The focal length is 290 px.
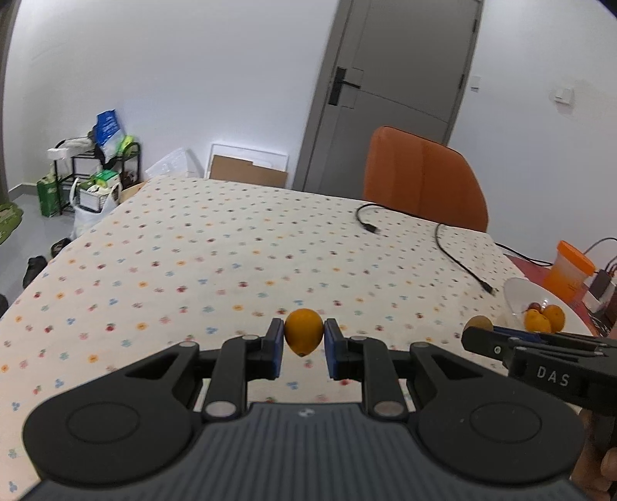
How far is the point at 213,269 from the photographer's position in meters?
0.27

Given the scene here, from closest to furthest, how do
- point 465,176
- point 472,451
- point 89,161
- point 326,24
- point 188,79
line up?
point 472,451, point 465,176, point 326,24, point 188,79, point 89,161

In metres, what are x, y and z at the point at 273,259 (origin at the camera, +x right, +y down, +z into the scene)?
(-0.035, 0.003, 0.306)

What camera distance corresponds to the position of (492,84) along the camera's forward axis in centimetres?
112.4

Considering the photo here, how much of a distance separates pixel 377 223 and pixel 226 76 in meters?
1.42

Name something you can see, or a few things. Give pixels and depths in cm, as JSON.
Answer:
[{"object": "small orange citrus fruit", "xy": [304, 336], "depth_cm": 14.5}]

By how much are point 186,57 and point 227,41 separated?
10.06 inches

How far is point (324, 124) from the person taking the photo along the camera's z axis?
1518mm

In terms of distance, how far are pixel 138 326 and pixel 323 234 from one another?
259mm

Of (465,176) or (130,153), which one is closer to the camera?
(465,176)

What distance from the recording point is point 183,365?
0.254 ft

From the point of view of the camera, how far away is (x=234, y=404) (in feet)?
0.20

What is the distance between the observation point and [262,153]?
158.7 cm

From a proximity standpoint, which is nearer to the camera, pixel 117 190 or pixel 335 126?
pixel 117 190

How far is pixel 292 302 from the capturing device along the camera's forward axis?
255 mm

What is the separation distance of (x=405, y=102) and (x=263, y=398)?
1.75m

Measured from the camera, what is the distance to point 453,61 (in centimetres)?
129.3

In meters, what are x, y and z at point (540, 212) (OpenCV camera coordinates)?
(0.944, -0.180, 0.866)
